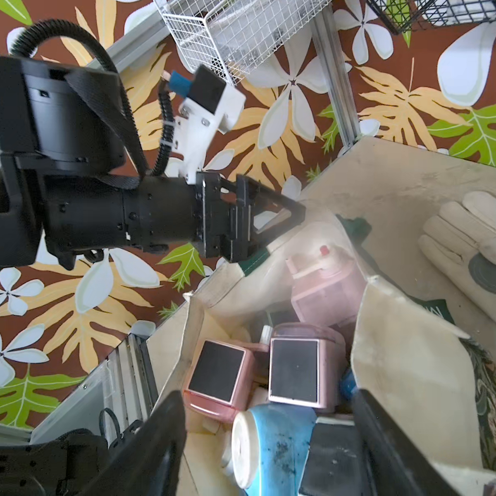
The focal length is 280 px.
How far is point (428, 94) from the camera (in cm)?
51.0
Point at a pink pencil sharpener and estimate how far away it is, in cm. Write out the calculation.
Position in the image: (220, 379)
Edge pixels: (193, 368), (250, 391)
Size in pixels = sqrt((250 - 193)^2 + (391 - 368)^2) = 61 px
Actual size: about 6.3 cm
Depth = focal length * actual size / size in pixels = 280 * 6.3 / 61 = 28.9 cm
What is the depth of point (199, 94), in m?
0.234
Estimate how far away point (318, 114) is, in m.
0.680
